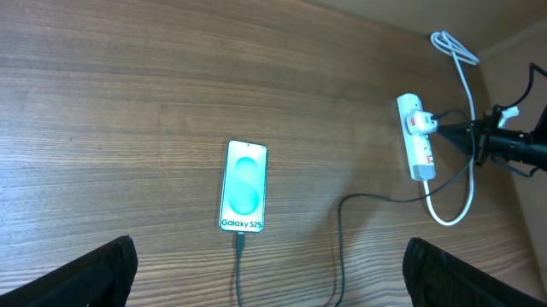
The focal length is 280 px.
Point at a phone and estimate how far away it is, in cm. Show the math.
Location: (244, 186)
Edge pixels: (241, 230), (246, 143)
Size in the image = √((246 - 241)² + (230 - 143)²) = 87 px
Physical size ≈ 14.1 cm
Depth = focal length × physical size / size in the image = 280 × 14.1 / 87 = 45.4 cm
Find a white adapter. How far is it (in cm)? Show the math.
Location: (413, 114)
Edge pixels: (413, 94), (429, 179)
Size in the image = √((429 - 413)² + (179 - 94)²) = 86 px
Physical size ≈ 20.4 cm
Depth = focal length × physical size / size in the image = 280 × 20.4 / 86 = 66.4 cm
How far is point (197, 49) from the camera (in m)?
0.477
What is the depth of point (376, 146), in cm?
60.0
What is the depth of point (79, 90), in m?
0.385
